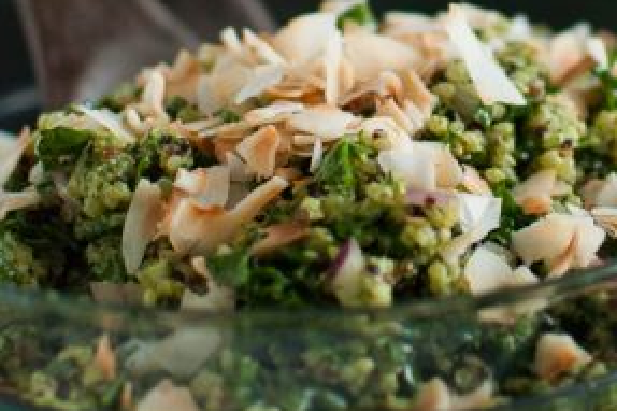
Operator: The toasted coconut flake at pixel (218, 220) is how far from the camera? Use m. Tell me briefly.
Robot: It's 0.585 metres away.
Operator: If I'm looking through this camera, how far away is the coconut chip at pixel (480, 61)? Use m. Tell me briefly.
Robot: Around 0.633 metres.
Operator: So is the surface at (514, 168) further from the camera than 0.39 metres, would you say? Reply YES or NO.
Robot: YES
Operator: what is distance between the coconut chip at pixel (480, 61) and the toasted coconut flake at pixel (218, 220)
Use m. Tell me briefly.
Robot: Looks like 0.085 metres.
Operator: The surface at (254, 87) from the surface at (514, 168), distance? Use m. Tell me briefly.
Robot: ~0.065 metres
Operator: I'd like the distance from the camera to the surface at (551, 369). Use m. Tell me briefly.
Robot: Roughly 0.564 metres from the viewpoint.
Operator: Is the surface at (254, 87) less than 0.4 metres out from the lens? Reply YES or NO.
Robot: NO
Operator: Distance of the surface at (93, 156) relative to the surface at (551, 369)? Use m. Tell me briefly.
Robot: Just about 0.122 metres.
